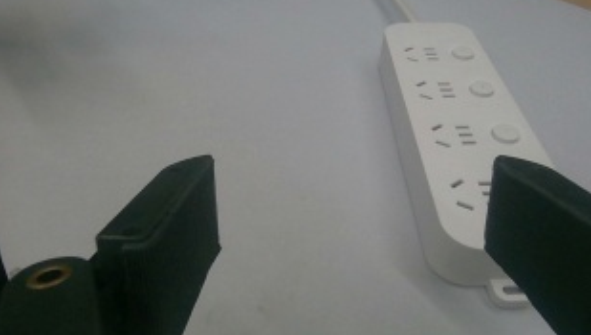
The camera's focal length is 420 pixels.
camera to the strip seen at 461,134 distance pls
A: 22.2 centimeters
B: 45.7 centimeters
A
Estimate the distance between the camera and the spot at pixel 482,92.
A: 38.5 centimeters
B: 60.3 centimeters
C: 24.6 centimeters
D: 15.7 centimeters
C
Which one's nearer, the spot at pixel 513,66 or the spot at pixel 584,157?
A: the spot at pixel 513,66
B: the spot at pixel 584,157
B
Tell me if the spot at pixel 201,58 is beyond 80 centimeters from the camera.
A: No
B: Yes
A
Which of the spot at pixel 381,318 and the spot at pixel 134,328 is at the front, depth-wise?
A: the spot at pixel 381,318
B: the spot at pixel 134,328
B
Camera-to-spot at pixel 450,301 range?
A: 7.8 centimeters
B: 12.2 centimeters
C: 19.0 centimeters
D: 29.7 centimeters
C
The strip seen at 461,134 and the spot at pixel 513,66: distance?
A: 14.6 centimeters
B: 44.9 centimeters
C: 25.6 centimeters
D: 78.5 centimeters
A
